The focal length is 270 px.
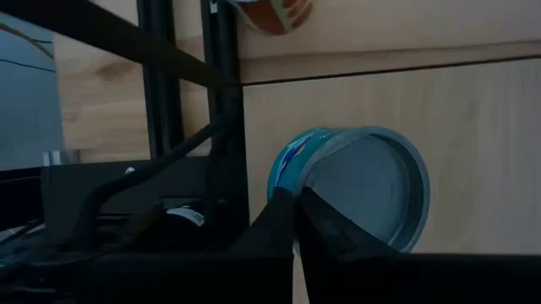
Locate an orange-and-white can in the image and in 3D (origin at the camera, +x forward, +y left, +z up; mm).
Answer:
[270,13], at (178, 1, 93)

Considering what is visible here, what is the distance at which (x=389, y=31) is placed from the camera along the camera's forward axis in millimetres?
188

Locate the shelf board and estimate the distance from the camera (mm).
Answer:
(439, 100), 152 mm

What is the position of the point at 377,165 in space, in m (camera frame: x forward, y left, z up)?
(0.124, -0.048, -0.005)

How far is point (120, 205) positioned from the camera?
0.774ft

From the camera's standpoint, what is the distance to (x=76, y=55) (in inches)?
10.30

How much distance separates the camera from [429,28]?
18.1 cm

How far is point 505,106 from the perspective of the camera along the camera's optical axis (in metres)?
0.14

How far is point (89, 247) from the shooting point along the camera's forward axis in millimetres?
97

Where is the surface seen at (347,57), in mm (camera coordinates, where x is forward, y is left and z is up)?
(197, -54, 70)

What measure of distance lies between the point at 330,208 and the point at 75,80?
290 mm

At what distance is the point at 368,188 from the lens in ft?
0.41

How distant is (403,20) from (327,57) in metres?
0.06

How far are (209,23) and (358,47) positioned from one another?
0.373ft

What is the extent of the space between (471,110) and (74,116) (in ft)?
1.07

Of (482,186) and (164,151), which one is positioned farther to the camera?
(164,151)

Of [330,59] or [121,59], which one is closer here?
[330,59]

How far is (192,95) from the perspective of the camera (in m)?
0.23

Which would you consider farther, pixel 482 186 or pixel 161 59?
pixel 482 186
